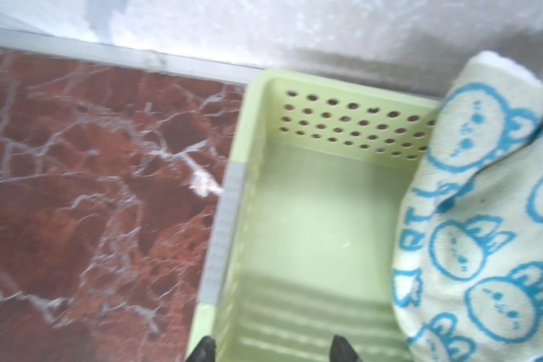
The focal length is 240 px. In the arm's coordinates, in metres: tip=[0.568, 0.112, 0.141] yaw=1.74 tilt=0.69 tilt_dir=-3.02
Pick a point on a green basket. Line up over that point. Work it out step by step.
Green basket: at (330, 142)
Spot straight below the gripper: (262, 302)
Offset right in the image ~ 0.061 m
Offset up in the image ~ 0.131 m
Image right, in the arm's axes = (cos(yaw), sin(yaw)) = (cos(1.74), sin(1.74)) = (-0.168, 0.986)
Image up, in the arm's axes = (-sin(yaw), cos(yaw)) = (-0.986, -0.168)
Move = offset right * image right + offset up * image up = 0.061 * (-0.168, 0.986) + 0.131 * (-0.986, -0.168) = (-0.139, 0.038) m
Goal = tip + move = (0.568, 0.112) + (-0.139, 0.038) = (0.429, 0.150) m
Distance to move = sqrt((-0.139)**2 + 0.038**2) = 0.144 m
Lined up before moving (within 0.02 m)? 0.144 >= 0.02, so no
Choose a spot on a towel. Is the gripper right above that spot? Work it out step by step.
Towel: at (507, 272)
Spot straight below the gripper: (262, 302)
Offset right in the image ~ 0.189 m
Offset up in the image ~ 0.024 m
Image right, in the arm's axes = (cos(yaw), sin(yaw)) = (cos(1.74), sin(1.74)) = (-0.168, 0.986)
Image up, in the arm's axes = (-sin(yaw), cos(yaw)) = (-0.986, -0.168)
Move = offset right * image right + offset up * image up = 0.189 * (-0.168, 0.986) + 0.024 * (-0.986, -0.168) = (-0.055, 0.182) m
Goal = tip + move = (0.568, 0.112) + (-0.055, 0.182) = (0.513, 0.294) m
Distance to move = sqrt((-0.055)**2 + 0.182**2) = 0.190 m
Lined up (within 0.02 m)? 0.190 >= 0.02, so no
